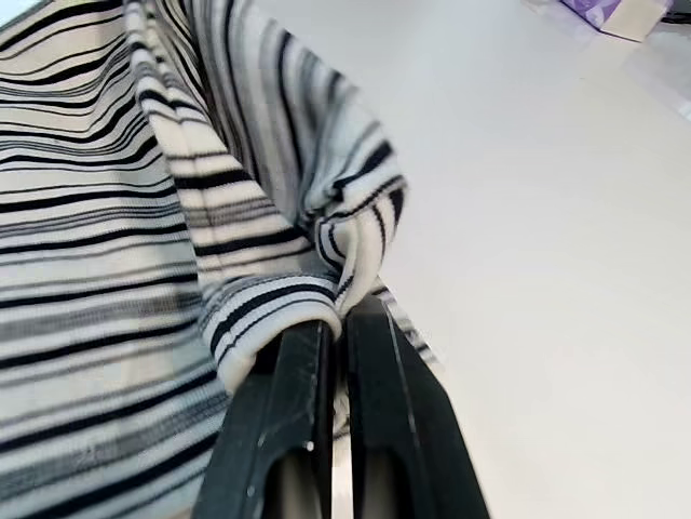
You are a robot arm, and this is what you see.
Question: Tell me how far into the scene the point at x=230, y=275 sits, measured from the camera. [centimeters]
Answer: Roughly 10.0 centimeters.

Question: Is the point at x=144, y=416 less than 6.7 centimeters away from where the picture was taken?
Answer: No

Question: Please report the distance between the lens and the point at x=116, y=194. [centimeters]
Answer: 13.6 centimeters from the camera.

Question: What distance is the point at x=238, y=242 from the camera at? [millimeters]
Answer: The camera is 103 millimeters from the point at x=238, y=242.

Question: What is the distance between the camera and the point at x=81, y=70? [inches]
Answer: Its depth is about 7.1 inches.

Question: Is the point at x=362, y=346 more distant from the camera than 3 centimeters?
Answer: Yes

